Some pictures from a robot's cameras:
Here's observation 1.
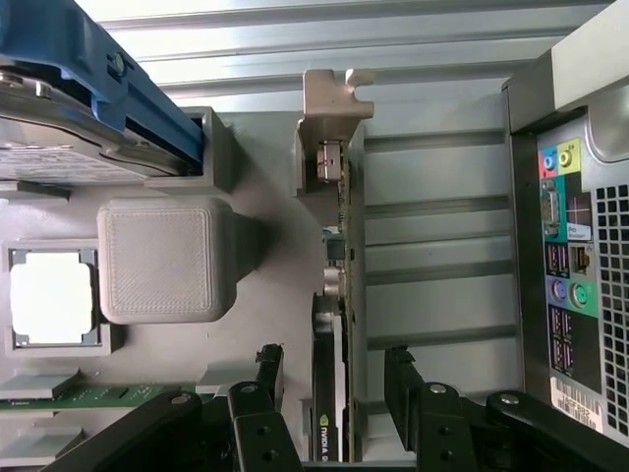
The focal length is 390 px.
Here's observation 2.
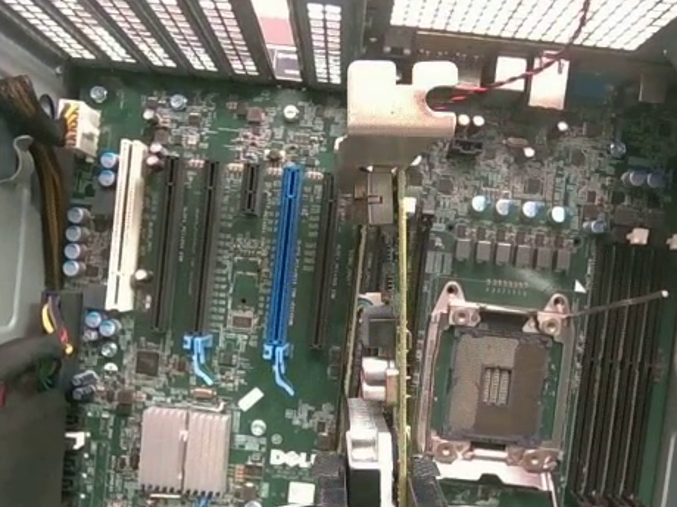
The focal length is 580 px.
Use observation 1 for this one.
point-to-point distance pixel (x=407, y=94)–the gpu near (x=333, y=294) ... 14.0 cm.
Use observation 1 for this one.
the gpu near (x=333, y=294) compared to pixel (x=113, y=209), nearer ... Pixel (x=113, y=209).
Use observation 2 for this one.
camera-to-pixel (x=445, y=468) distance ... 28.6 cm.
